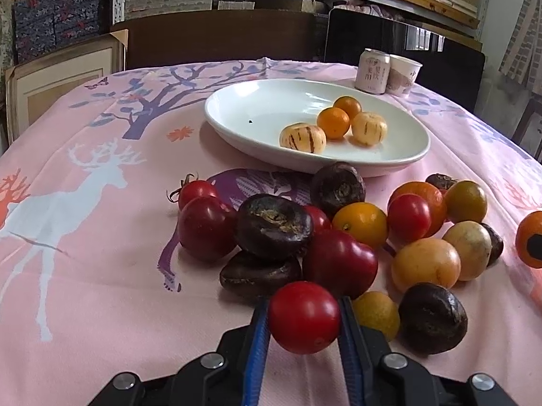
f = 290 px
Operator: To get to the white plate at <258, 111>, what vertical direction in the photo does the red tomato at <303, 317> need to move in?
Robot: Up
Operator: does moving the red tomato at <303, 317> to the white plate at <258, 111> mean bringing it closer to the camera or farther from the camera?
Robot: Farther
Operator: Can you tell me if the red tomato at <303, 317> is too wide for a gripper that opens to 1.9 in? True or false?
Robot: False
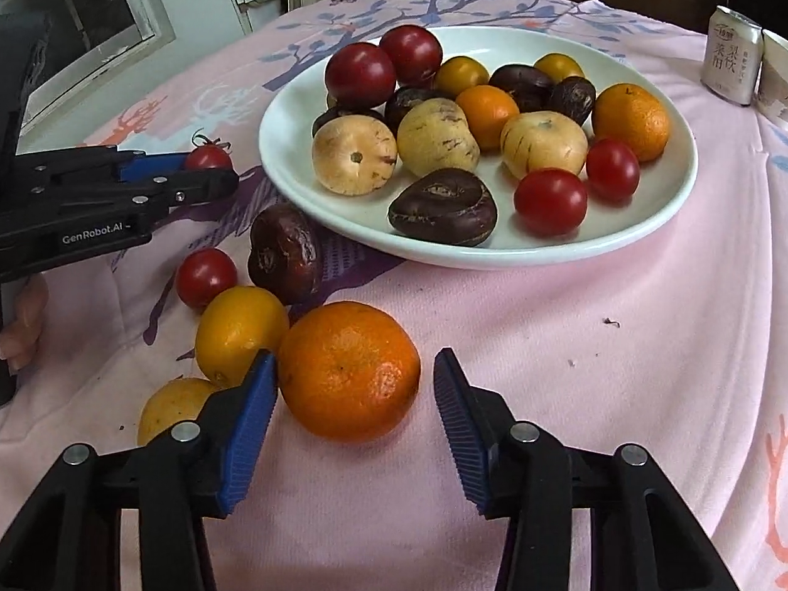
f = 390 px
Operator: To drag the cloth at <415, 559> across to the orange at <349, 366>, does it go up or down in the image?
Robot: Up
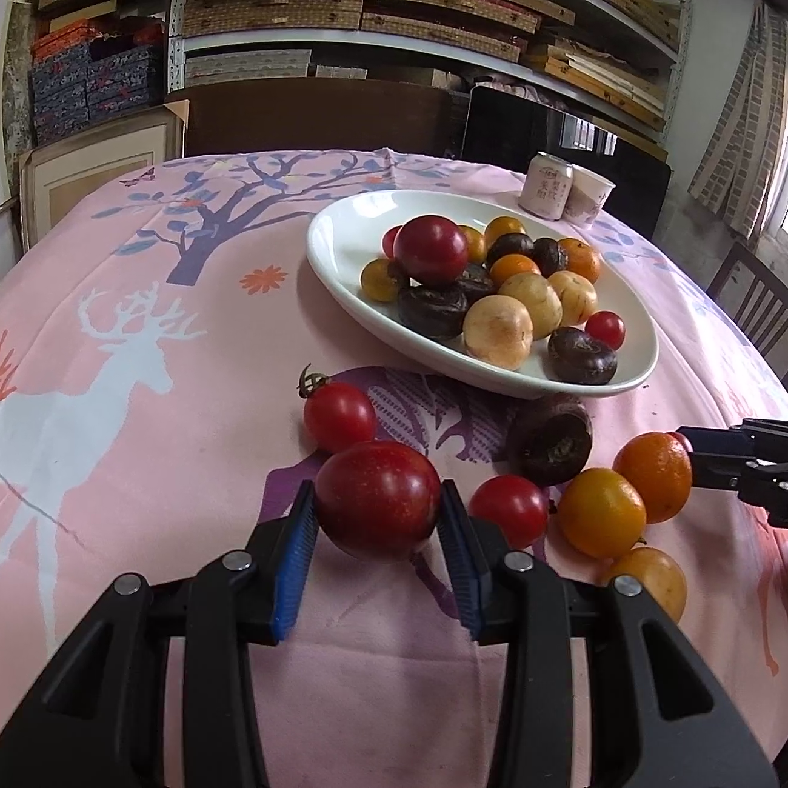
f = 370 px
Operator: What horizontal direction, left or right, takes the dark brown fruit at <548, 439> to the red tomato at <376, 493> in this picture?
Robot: Left
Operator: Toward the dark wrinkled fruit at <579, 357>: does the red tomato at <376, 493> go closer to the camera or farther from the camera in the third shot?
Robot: Farther
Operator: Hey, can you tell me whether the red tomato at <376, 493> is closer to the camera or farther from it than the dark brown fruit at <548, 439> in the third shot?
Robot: Closer
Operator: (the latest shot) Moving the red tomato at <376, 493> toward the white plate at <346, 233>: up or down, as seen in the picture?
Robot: Up
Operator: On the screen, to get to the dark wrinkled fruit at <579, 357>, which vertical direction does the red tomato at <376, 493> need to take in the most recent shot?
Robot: Up
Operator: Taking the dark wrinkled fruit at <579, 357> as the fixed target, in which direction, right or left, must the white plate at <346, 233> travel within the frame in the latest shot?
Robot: Right
